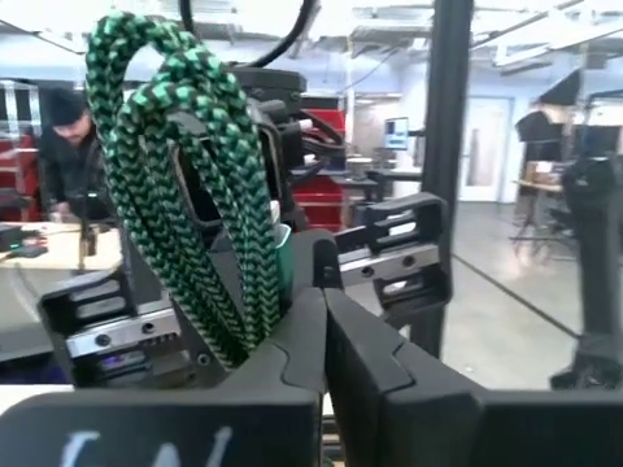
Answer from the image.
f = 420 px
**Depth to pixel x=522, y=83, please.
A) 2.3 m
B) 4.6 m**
B) 4.6 m

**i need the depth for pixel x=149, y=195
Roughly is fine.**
0.1 m

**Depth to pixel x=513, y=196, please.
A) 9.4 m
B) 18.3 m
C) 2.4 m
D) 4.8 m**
D) 4.8 m

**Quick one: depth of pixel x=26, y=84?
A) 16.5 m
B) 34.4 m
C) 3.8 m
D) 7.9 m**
C) 3.8 m

